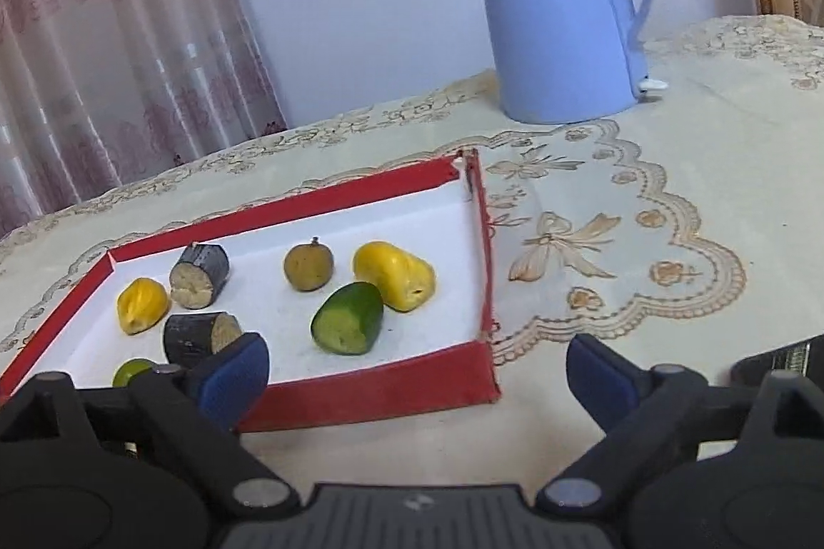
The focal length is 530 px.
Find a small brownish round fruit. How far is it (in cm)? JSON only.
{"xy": [308, 267], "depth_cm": 31.7}
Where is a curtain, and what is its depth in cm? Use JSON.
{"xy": [26, 30], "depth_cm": 89.3}
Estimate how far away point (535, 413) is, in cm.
19.8
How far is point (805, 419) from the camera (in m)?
0.065
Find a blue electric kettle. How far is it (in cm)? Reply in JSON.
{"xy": [565, 1], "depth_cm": 42.7}
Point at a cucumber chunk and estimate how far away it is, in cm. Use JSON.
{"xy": [349, 319], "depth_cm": 24.4}
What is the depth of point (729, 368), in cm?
18.3
